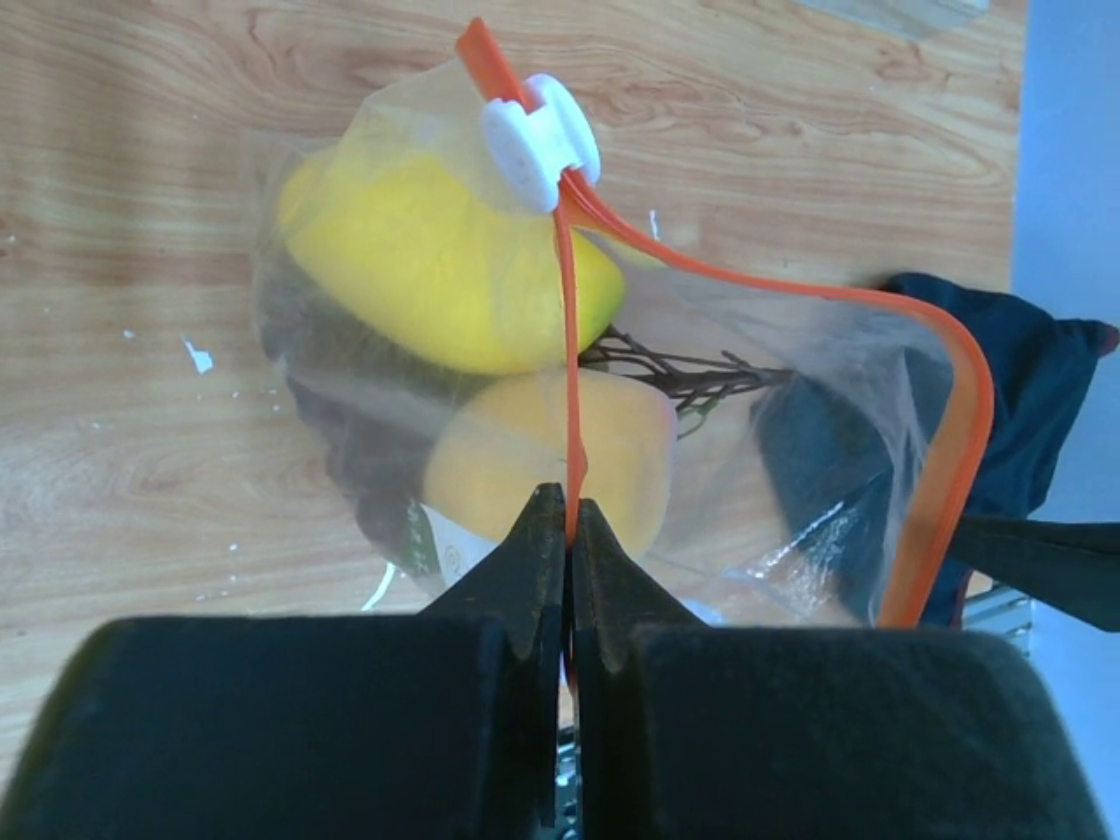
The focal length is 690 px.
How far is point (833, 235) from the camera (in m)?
0.48
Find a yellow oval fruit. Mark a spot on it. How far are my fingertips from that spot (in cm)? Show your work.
Where the fingertips would meet: at (567, 511), depth: about 14.9 cm
Yellow oval fruit: at (448, 275), depth: about 21.0 cm
Ahead = object depth - fingertip depth = 21.0 - 14.9 = 6.1 cm
Right of the fingertips: about -3.7 cm
Down from the fingertips: about -6.5 cm
Straight-line distance = sqrt(ahead^2 + right^2 + down^2) = sqrt(6.1^2 + (-3.7)^2 + (-6.5)^2) = 9.7 cm
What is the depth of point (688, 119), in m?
0.41
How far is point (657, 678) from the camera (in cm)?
3.4
